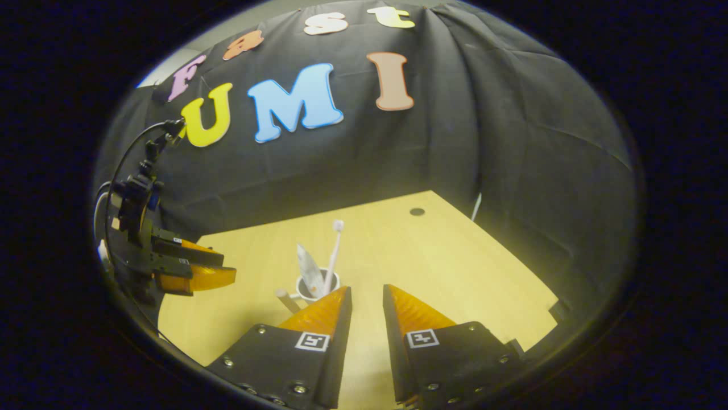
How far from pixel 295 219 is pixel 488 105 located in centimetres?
95.8

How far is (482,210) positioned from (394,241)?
528mm

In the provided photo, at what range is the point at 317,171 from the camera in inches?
26.26

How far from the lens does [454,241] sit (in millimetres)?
464

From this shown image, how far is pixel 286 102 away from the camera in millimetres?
508

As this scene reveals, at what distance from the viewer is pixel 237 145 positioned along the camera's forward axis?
53.9 centimetres

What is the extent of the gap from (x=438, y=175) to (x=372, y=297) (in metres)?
0.648

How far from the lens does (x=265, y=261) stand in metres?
0.488

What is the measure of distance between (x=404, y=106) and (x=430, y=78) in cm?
21.0

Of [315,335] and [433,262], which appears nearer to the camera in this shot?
[315,335]

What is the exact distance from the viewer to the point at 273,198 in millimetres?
679

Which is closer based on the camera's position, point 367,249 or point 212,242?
point 367,249

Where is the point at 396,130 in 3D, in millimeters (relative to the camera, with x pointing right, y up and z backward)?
(124, 352, -652)

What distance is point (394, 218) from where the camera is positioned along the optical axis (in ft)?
2.057

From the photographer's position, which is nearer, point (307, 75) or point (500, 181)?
point (307, 75)

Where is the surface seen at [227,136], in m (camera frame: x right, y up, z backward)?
(-0.537, 0.322, -0.509)

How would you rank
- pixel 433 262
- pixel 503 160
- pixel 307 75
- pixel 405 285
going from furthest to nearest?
1. pixel 503 160
2. pixel 307 75
3. pixel 433 262
4. pixel 405 285

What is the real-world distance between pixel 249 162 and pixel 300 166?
0.213 m

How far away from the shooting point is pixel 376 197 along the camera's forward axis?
0.783 metres

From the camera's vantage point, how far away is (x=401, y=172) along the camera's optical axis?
0.747 metres

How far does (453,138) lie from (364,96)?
0.409 meters

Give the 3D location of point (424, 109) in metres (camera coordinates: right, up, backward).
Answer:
(0.245, 0.465, -0.625)

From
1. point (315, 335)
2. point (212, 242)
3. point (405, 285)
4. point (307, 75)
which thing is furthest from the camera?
point (212, 242)
